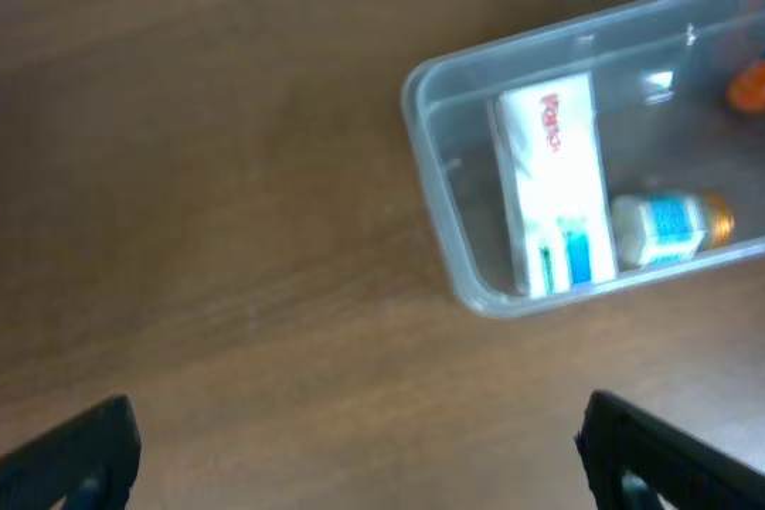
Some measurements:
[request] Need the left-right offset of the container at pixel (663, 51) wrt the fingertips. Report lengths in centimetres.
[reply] right by 17.4
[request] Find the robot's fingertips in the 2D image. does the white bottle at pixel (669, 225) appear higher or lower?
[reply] higher
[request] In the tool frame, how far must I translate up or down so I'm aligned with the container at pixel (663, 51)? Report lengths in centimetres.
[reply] up by 6.3
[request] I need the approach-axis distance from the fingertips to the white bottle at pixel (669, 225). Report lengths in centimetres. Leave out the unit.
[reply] 17.0
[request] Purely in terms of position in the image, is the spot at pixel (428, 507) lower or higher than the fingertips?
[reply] lower
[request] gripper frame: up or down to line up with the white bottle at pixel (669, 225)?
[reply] down
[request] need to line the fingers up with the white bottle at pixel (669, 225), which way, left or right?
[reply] right
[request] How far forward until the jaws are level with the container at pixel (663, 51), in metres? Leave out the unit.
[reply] 0.219
